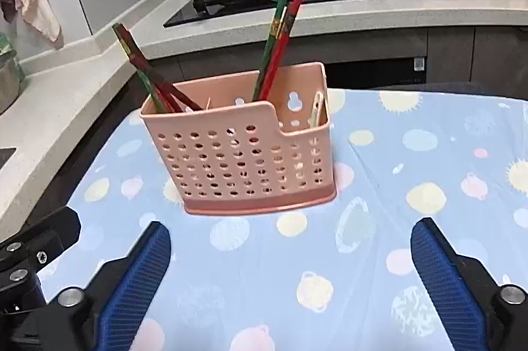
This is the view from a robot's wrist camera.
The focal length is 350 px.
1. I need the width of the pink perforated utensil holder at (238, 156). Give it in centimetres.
17.7cm
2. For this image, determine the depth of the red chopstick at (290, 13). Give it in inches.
12.2in
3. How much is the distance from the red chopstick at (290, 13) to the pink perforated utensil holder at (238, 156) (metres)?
0.148m
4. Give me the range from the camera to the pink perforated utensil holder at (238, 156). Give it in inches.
13.4in
